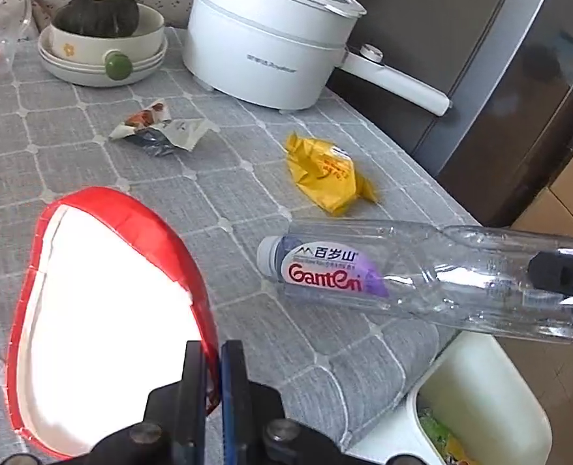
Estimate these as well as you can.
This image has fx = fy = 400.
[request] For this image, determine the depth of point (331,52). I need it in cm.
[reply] 49.6
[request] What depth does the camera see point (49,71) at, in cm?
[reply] 39.9
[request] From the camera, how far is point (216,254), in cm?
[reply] 32.3
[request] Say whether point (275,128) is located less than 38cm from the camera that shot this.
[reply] no
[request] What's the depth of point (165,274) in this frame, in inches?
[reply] 4.7
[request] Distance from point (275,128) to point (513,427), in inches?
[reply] 21.1
